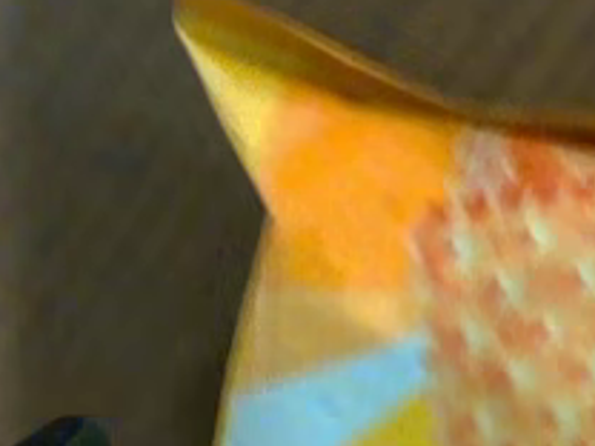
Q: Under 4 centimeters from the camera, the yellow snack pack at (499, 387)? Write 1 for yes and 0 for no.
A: 0
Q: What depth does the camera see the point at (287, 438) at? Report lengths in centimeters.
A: 8.7 centimeters
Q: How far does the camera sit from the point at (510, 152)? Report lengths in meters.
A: 0.078 meters
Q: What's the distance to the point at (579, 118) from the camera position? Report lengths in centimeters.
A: 9.7 centimeters
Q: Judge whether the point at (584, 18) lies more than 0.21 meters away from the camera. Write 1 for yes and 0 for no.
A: 0
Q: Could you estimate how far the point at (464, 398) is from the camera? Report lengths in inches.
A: 3.2 inches
